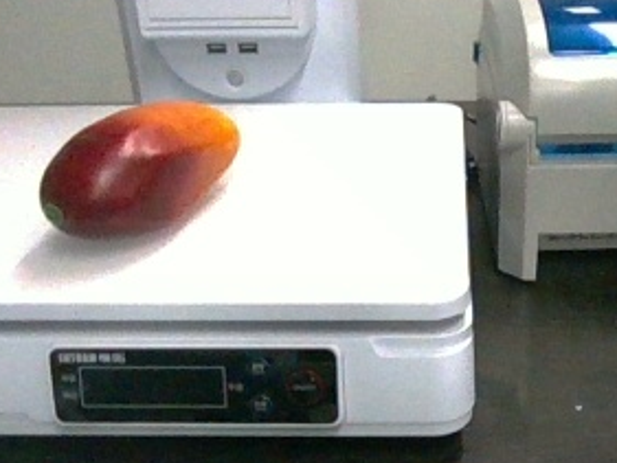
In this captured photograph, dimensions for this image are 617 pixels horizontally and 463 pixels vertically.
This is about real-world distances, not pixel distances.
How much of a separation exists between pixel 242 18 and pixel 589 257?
0.302 metres

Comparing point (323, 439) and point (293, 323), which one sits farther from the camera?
point (323, 439)

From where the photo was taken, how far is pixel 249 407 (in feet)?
1.323

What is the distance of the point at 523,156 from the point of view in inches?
20.89

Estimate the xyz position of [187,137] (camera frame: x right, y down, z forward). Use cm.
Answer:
(-5.8, -4.6, 46.2)

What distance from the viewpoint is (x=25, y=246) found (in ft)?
1.514

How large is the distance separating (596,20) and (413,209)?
172mm

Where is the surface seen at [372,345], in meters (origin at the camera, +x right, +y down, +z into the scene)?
(0.029, 0.051, 0.395)

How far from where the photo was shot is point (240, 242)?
0.449m

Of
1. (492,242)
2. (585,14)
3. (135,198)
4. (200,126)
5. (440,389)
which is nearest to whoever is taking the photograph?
(440,389)

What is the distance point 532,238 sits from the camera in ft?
1.821

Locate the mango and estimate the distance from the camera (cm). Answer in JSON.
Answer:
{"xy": [139, 167], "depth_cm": 43.8}

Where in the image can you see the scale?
[312, 218]

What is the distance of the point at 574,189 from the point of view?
536 millimetres

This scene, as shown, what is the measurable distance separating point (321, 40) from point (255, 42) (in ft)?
0.162

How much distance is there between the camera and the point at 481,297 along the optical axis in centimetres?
56.0

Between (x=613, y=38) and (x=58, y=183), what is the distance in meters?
0.319

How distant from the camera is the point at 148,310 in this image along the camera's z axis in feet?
1.321

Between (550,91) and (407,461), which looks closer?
(407,461)
